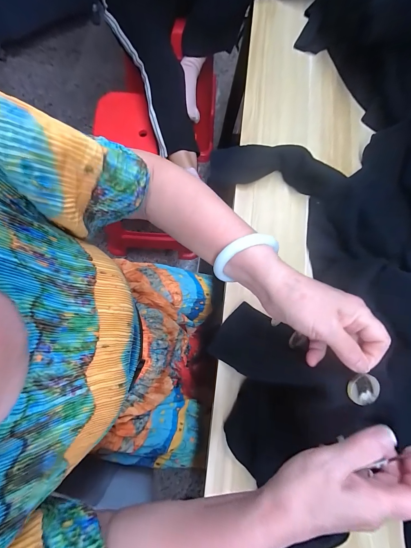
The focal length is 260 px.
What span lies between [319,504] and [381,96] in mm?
694

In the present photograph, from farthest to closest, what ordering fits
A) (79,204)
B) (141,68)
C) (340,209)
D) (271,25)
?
(141,68)
(271,25)
(340,209)
(79,204)

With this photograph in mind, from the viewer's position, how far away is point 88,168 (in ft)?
0.68

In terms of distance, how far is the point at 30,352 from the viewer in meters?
0.19

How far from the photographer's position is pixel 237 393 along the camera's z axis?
0.41 meters

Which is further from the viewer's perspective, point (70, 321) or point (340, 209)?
point (340, 209)

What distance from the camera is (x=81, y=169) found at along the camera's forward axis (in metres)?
0.20

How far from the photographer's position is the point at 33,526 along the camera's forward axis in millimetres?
176

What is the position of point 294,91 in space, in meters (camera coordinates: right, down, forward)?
(0.189, -0.392, 0.610)

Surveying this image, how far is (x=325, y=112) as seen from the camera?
0.57 meters

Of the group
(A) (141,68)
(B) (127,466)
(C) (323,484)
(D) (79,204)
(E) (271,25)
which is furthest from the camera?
(A) (141,68)

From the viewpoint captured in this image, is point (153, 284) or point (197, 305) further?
point (197, 305)

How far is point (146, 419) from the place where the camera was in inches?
19.03

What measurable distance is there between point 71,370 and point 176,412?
0.40m

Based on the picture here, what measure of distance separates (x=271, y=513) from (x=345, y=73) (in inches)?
30.45

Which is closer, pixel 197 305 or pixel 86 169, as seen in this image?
pixel 86 169

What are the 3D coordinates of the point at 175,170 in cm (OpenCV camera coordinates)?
(-3.7, -11.7, 30.5)

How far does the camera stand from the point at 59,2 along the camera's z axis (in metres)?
1.33

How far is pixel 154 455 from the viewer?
51.8 cm

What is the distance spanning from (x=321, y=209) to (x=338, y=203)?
29 mm

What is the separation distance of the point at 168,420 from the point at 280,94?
29.44 inches

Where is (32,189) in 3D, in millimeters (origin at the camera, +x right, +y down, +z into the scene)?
(-120, -57, 174)

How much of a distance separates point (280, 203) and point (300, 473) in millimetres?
443
